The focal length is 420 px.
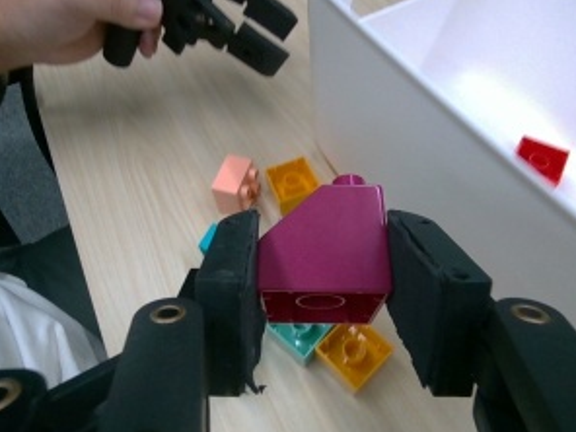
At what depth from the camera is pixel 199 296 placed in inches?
2.85

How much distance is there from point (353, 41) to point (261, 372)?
18.9cm

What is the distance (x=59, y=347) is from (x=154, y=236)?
9.6cm

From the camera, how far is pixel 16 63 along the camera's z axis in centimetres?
30.7

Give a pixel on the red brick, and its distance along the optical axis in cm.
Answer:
(541, 158), 29.6 cm

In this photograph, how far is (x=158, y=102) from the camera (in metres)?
0.387

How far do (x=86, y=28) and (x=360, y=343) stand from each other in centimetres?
27.1

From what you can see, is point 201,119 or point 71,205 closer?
point 71,205

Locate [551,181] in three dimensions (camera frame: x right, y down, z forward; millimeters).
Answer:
(182, -23, 291)

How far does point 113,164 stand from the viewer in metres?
0.350

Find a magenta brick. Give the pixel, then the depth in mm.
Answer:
(322, 248), 101 mm

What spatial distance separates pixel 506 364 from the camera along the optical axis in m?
0.062

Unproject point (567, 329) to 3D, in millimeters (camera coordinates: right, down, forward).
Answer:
(43, 17, 64)

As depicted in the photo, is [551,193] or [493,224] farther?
[493,224]

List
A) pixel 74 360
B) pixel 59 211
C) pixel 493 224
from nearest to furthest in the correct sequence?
pixel 493 224, pixel 74 360, pixel 59 211

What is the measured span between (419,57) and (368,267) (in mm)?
297

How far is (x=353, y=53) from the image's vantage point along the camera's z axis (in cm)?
20.4

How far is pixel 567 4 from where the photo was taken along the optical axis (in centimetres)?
27.6

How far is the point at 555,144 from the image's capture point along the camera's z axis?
321 mm
